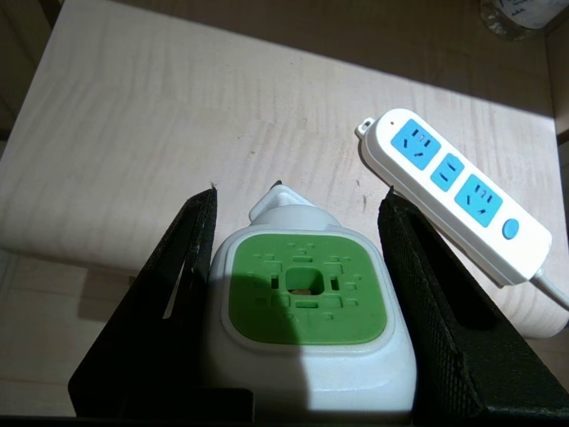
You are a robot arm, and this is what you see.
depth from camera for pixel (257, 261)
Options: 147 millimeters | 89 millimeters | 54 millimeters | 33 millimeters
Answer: 89 millimeters
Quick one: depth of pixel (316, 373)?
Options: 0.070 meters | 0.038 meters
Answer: 0.070 meters
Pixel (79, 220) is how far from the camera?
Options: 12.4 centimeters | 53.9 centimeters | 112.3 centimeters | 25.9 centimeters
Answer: 25.9 centimeters
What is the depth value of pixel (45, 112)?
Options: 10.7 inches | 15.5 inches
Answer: 10.7 inches
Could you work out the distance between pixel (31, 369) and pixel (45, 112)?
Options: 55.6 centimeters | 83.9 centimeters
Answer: 83.9 centimeters
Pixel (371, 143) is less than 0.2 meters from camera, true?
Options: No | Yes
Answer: No
